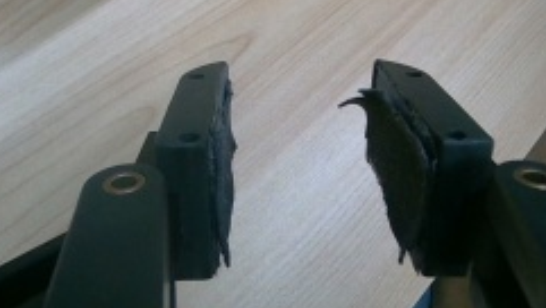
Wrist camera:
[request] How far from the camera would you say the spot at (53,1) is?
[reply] 6.6 inches
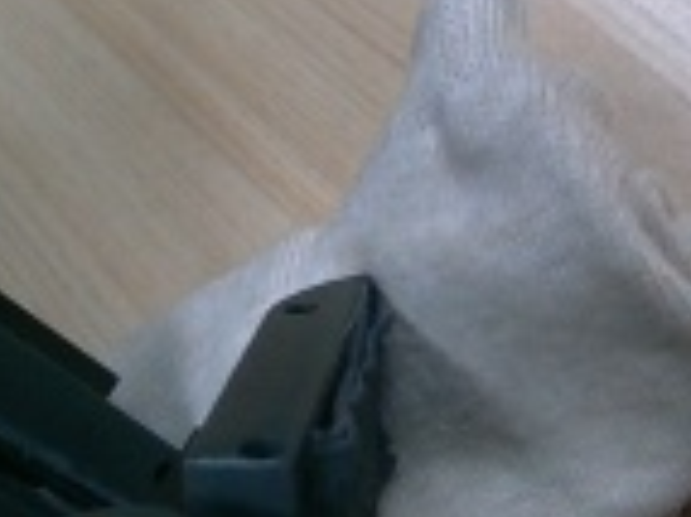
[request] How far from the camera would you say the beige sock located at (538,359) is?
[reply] 3.4 inches
